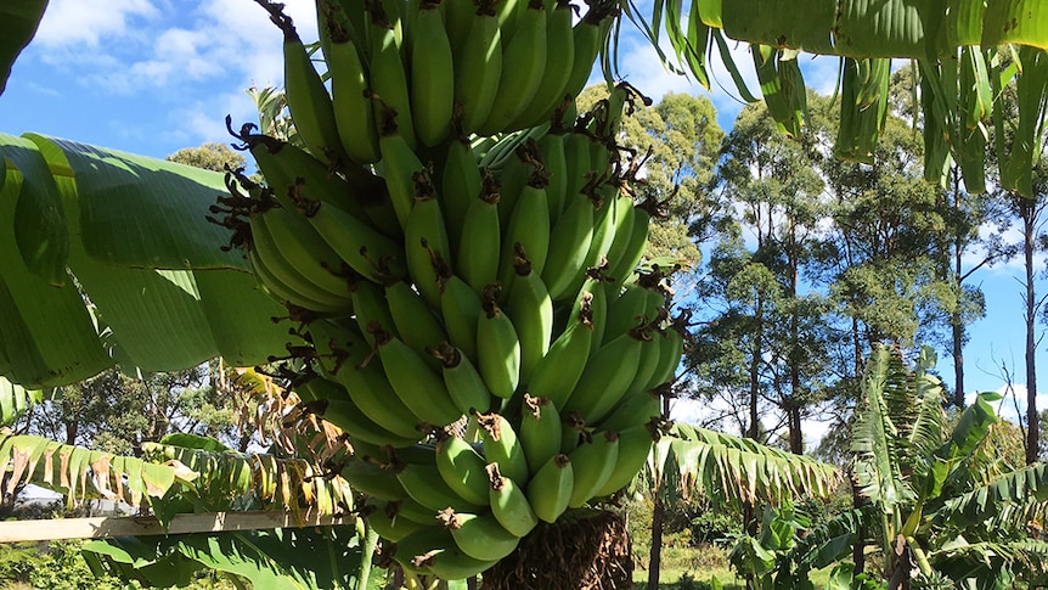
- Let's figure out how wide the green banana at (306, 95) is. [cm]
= 3.5
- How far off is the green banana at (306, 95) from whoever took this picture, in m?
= 1.027
